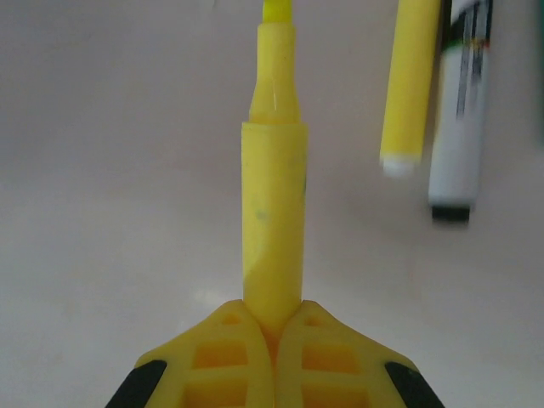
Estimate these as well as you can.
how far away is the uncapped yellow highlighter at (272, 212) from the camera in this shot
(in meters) 0.077 m.
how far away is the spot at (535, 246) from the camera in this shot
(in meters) 0.126 m.
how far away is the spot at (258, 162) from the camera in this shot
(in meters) 0.075 m.
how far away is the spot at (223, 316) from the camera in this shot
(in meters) 0.082 m.
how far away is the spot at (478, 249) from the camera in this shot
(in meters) 0.132 m.
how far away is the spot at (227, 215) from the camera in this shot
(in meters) 0.165 m.
